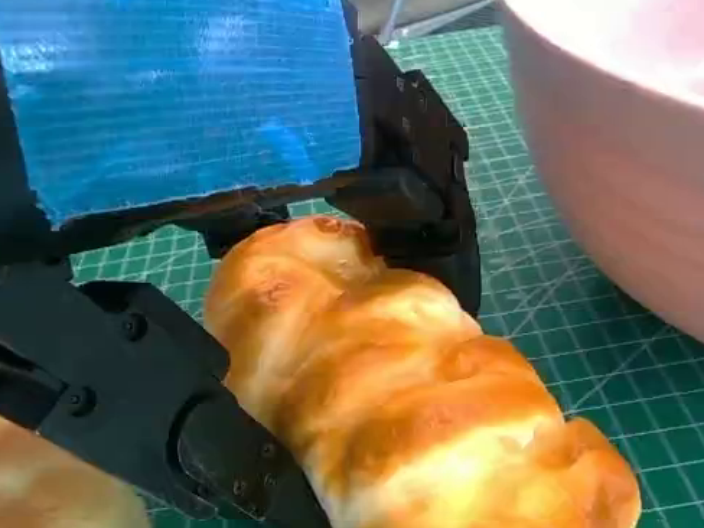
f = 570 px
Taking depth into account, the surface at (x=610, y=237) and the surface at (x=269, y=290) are eight centimetres apart.
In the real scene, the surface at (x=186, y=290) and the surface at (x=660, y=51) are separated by twenty centimetres, point to point.
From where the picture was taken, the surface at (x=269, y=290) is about eleven centimetres away.
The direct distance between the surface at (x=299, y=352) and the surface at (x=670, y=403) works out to eleven centimetres.
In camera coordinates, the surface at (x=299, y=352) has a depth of eleven centimetres.
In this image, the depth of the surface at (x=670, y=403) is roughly fifteen centimetres.
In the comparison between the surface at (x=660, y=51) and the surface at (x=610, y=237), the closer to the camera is the surface at (x=610, y=237).
